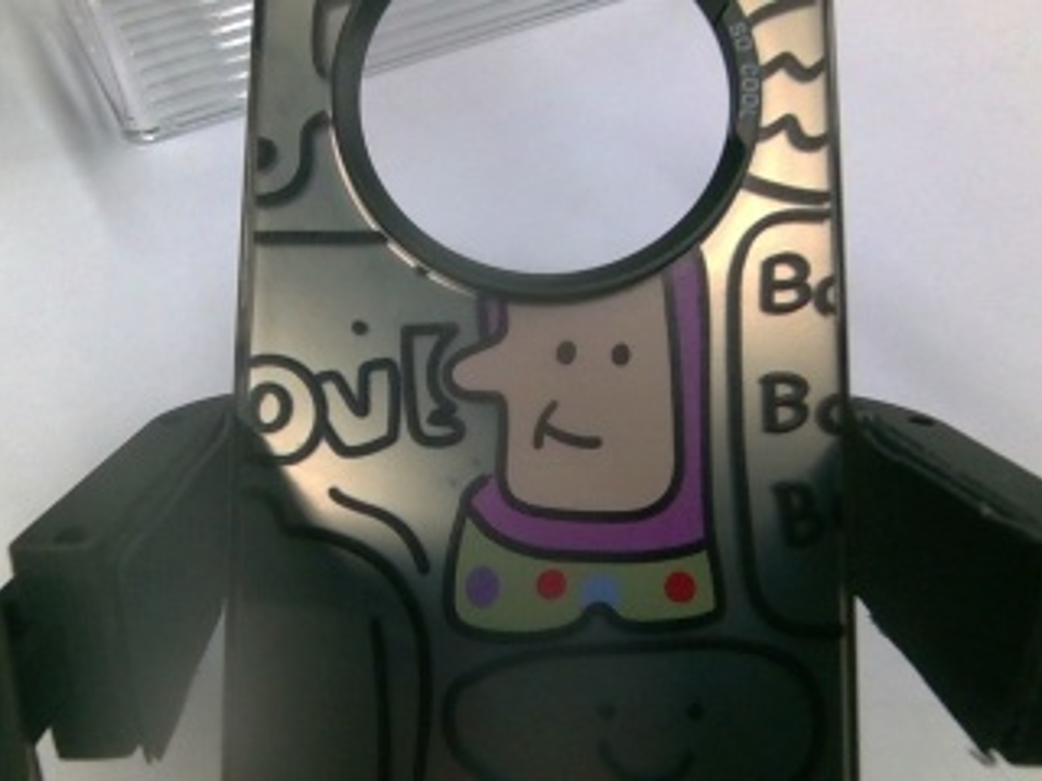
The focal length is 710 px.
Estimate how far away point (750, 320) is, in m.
0.076
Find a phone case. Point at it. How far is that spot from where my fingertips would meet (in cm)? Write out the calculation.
Where the fingertips would meet: at (524, 430), depth ≈ 11.2 cm
Phone case: at (538, 600), depth ≈ 7.5 cm
Ahead = object depth - fingertip depth = 7.5 - 11.2 = -3.7 cm
Right of the fingertips ≈ -0.1 cm
Down from the fingertips ≈ 1.6 cm
Total distance = √(ahead² + right² + down²) = √((-3.7)² + (-0.1)² + 1.6²) = 4.0 cm
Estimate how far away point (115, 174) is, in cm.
22.6
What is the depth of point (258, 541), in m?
0.078
